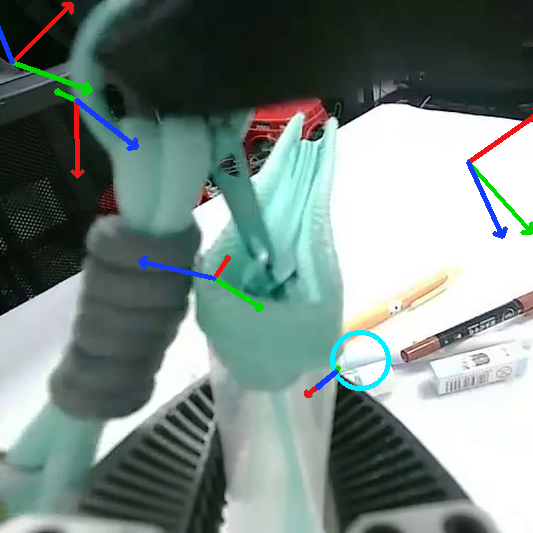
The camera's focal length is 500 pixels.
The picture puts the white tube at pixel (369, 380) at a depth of 31.1 centimeters.
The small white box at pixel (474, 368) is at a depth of 30.2 centimeters.
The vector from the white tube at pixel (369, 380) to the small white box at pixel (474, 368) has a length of 6.3 centimeters.
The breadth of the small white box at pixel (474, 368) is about 2.1 centimeters.
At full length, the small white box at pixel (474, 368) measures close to 5.9 centimeters.
